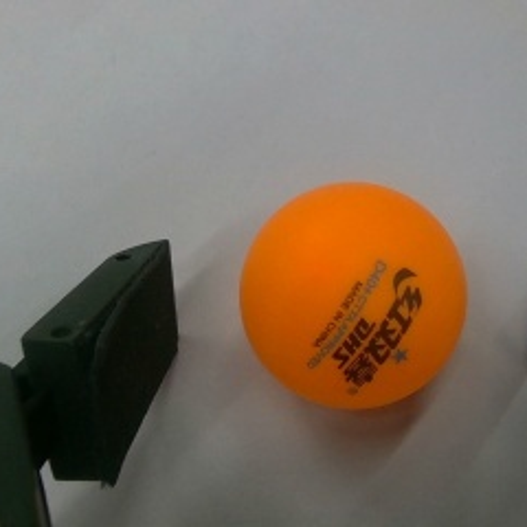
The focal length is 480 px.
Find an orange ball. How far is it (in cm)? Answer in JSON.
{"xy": [354, 282], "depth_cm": 7.0}
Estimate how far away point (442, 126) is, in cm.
13.4
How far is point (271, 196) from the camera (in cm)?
12.1
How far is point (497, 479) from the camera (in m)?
0.092
